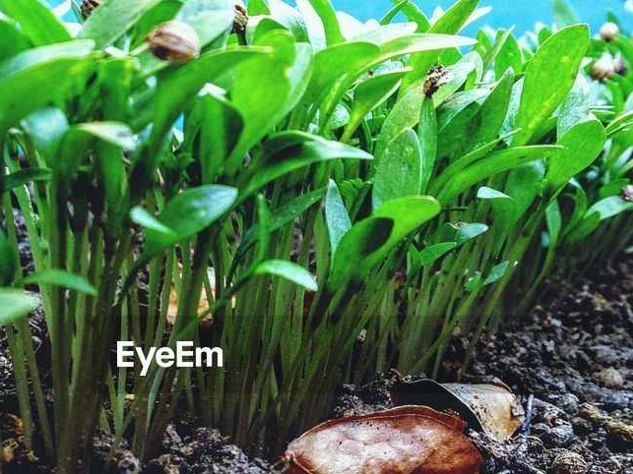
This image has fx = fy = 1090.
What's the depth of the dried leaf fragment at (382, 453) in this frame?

The z-distance from the camera to the dried leaf fragment at (382, 453) is 140 millimeters.

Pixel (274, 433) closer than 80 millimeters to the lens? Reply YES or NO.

NO

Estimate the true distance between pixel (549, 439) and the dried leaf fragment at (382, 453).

The straight-line distance between pixel (549, 439) and the dried leaf fragment at (382, 453) is 31 millimeters.

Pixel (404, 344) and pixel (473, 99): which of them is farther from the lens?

Comparing how far pixel (404, 344) and pixel (473, 99) are from the camera, the farther is pixel (404, 344).

